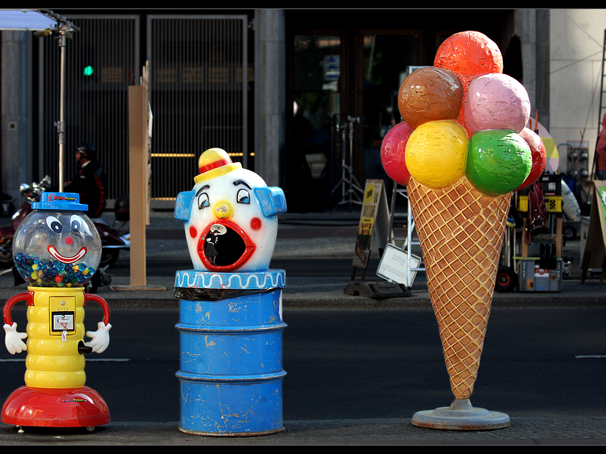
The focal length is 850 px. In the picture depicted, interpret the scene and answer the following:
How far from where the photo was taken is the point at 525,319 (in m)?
10.3

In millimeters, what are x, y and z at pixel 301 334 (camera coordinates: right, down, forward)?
(-21, 1173, 9219)

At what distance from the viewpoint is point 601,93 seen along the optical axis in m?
21.6

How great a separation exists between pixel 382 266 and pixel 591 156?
44.9 feet

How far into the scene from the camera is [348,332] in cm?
939

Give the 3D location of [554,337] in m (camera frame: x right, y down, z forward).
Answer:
(2.70, 1.19, 9.11)

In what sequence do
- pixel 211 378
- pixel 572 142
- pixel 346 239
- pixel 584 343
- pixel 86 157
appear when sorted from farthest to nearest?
pixel 572 142 → pixel 346 239 → pixel 86 157 → pixel 584 343 → pixel 211 378

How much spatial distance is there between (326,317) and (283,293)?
3.49 feet

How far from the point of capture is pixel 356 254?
12615 mm

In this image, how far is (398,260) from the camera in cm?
1163

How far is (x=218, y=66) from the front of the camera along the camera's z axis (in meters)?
24.4

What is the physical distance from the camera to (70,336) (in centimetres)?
527

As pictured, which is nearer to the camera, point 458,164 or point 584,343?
point 458,164

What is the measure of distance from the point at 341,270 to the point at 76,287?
31.9ft

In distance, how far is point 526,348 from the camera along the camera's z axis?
8.52 m

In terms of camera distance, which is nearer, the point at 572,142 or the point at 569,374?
the point at 569,374

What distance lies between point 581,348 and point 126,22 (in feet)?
62.3

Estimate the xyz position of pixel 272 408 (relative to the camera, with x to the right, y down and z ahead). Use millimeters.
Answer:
(-187, 1099, 5112)

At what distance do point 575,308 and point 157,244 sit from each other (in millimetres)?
9564

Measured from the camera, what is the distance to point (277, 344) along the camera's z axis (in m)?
5.18

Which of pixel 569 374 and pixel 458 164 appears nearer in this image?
pixel 458 164

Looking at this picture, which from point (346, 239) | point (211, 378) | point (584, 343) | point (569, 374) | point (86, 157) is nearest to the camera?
point (211, 378)

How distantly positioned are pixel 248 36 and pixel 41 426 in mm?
20504
